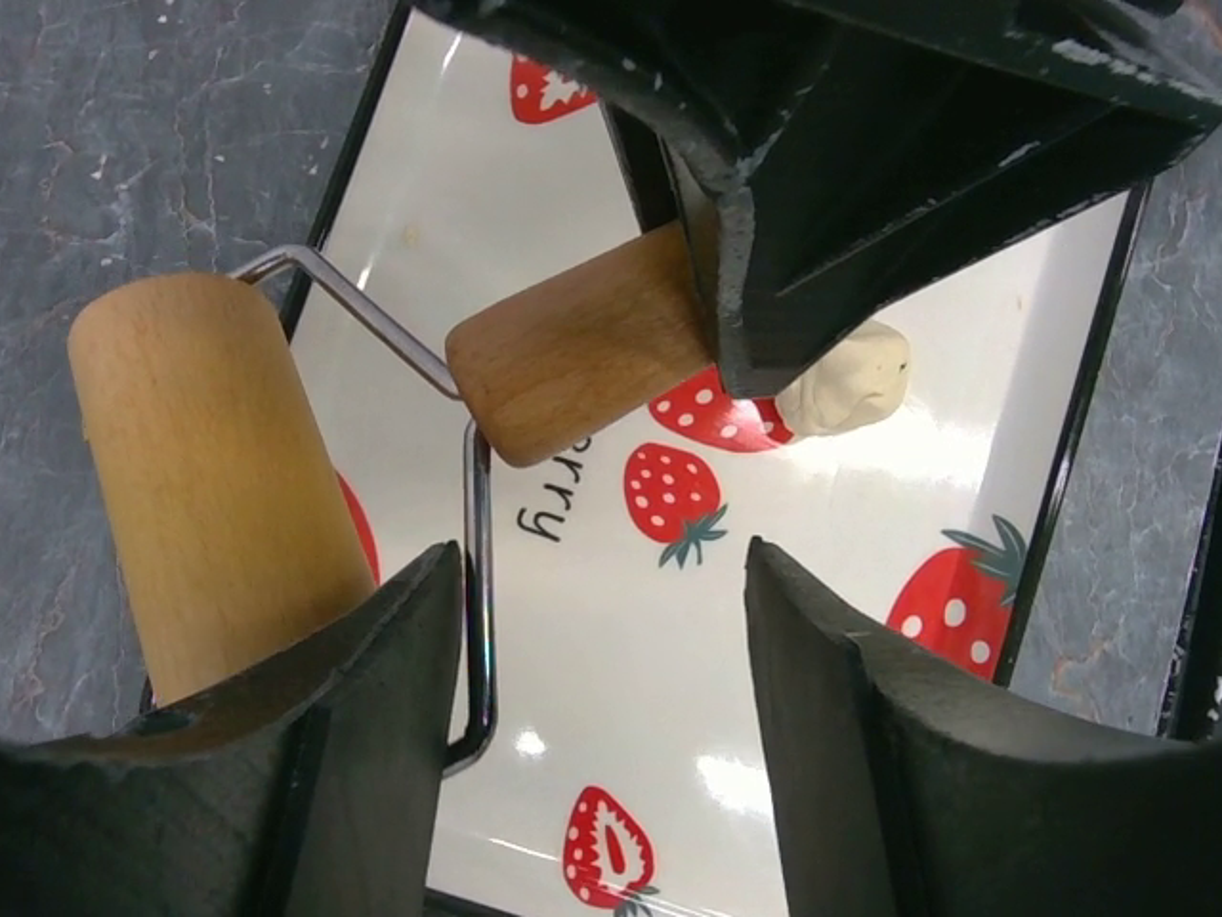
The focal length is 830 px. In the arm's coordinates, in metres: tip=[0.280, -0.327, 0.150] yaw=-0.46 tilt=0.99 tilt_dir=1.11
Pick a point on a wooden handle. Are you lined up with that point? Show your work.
Wooden handle: at (230, 514)
Where the gripper would land if lowered vertically: (611, 557)
Offset right in the image: about -0.060 m
Offset up in the image: about 0.008 m
Image right, in the arm's axes = (cos(yaw), sin(yaw)) = (cos(-0.46), sin(-0.46)) = (0.896, -0.444)
Image up, in the arm's axes = (-sin(yaw), cos(yaw)) = (0.444, 0.896)
Move = offset right * image right + offset up * image up = -0.060 * (0.896, -0.444) + 0.008 * (0.444, 0.896) = (-0.050, 0.034) m
Goal = tip + move = (0.280, -0.327) + (-0.050, 0.034) = (0.230, -0.293) m
Length of the move = sqrt((-0.050)^2 + 0.034^2) = 0.060 m
Lined up (within 0.02 m)? 0.060 >= 0.02, so no
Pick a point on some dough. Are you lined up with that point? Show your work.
Dough: at (848, 392)
Where the gripper would land if lowered vertically: (611, 557)
Offset right in the image: about 0.075 m
Offset up in the image: about 0.052 m
Image right, in the arm's axes = (cos(yaw), sin(yaw)) = (cos(-0.46), sin(-0.46)) = (0.896, -0.444)
Image up, in the arm's axes = (-sin(yaw), cos(yaw)) = (0.444, 0.896)
Move = offset right * image right + offset up * image up = 0.075 * (0.896, -0.444) + 0.052 * (0.444, 0.896) = (0.090, 0.013) m
Goal = tip + move = (0.280, -0.327) + (0.090, 0.013) = (0.370, -0.314) m
Length of the move = sqrt(0.090^2 + 0.013^2) = 0.091 m
Lined up (within 0.02 m)? 0.091 >= 0.02, so no
